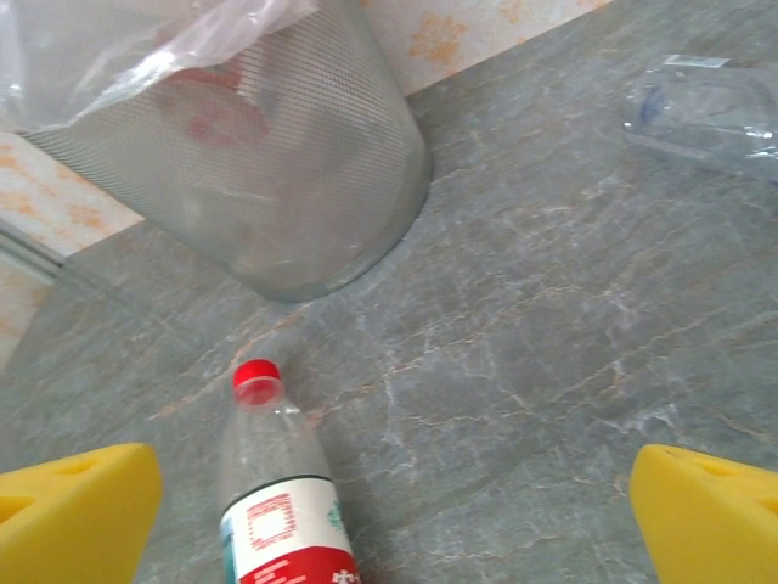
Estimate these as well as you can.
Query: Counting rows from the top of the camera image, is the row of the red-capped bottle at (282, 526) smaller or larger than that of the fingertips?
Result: Larger.
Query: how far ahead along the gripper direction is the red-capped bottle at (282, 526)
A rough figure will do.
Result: About 3 in.
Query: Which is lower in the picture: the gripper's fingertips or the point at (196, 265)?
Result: The gripper's fingertips.
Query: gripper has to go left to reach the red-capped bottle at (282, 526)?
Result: Yes.
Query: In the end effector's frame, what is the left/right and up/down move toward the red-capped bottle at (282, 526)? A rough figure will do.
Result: Left 2 in; down 5 in.
